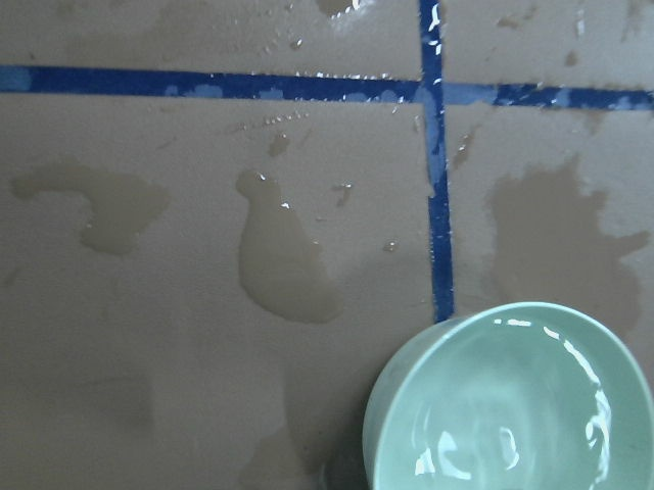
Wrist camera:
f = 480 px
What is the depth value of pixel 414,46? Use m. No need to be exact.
Around 0.21 m
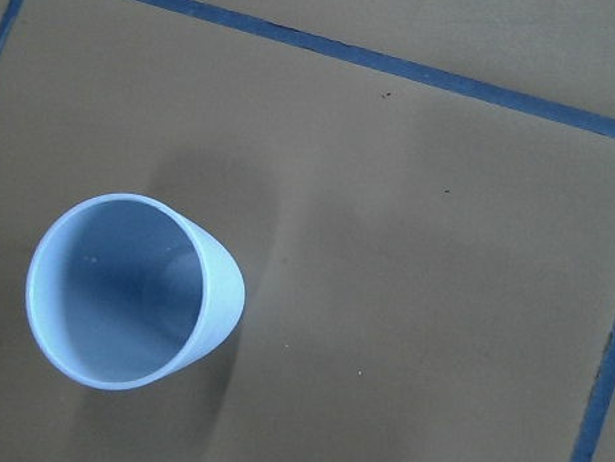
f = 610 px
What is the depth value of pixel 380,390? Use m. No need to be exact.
Around 0.33 m
